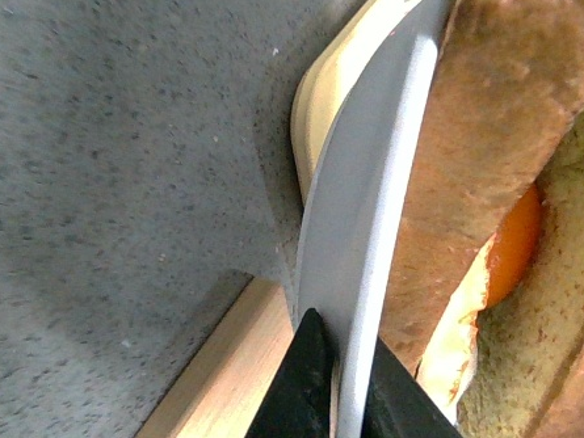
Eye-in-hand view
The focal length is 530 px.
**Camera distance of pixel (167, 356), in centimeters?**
19.6 cm

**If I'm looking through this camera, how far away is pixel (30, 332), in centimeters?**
14.0 cm

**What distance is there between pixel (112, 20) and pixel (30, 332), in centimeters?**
8.9 cm

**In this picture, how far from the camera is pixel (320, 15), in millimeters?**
265 mm

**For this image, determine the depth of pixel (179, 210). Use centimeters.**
19.0 cm

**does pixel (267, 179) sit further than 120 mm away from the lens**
Yes

